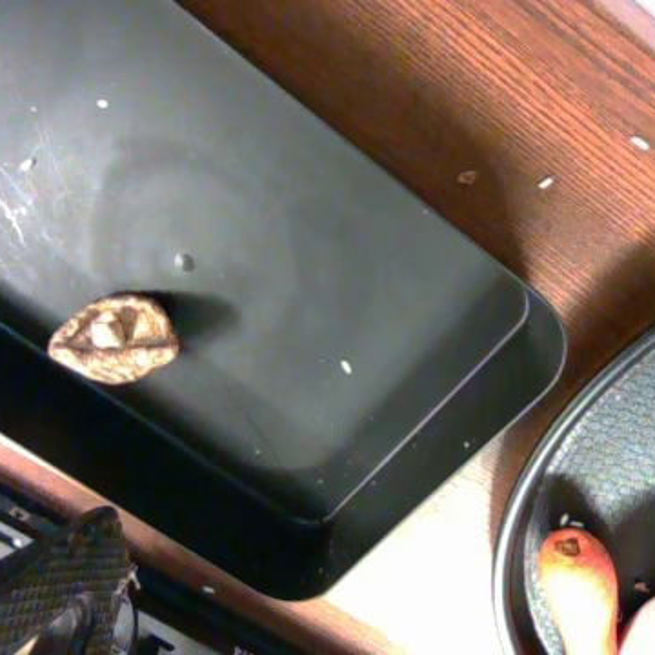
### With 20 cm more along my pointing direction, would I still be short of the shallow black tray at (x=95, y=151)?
no

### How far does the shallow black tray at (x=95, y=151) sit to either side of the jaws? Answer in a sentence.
The left/right gap between the gripper fingers and the shallow black tray at (x=95, y=151) measures 0.125 m left.

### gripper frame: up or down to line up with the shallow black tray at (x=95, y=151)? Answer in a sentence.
To aim directly at the shallow black tray at (x=95, y=151), the end effector must shift, in its own frame, up.

